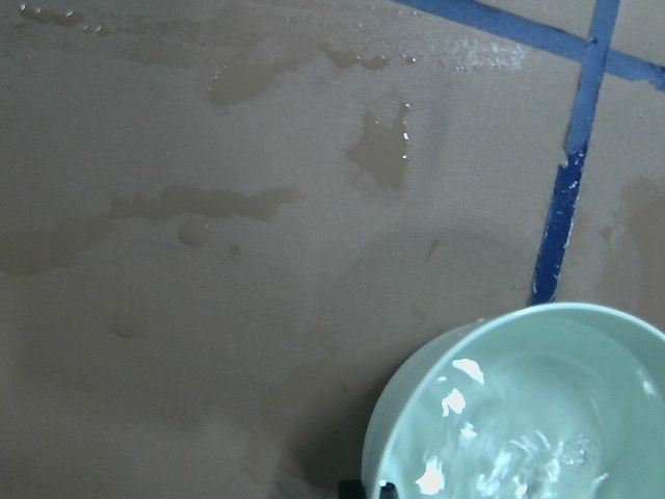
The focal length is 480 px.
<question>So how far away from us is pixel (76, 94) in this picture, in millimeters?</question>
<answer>Approximately 165mm</answer>
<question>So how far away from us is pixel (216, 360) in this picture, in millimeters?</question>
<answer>Approximately 170mm</answer>
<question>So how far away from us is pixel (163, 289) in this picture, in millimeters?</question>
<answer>Approximately 168mm</answer>
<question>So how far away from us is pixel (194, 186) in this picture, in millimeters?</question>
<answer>Approximately 170mm</answer>
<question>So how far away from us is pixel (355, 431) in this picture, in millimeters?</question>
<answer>Approximately 177mm</answer>
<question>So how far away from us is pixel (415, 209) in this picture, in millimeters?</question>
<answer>Approximately 180mm</answer>
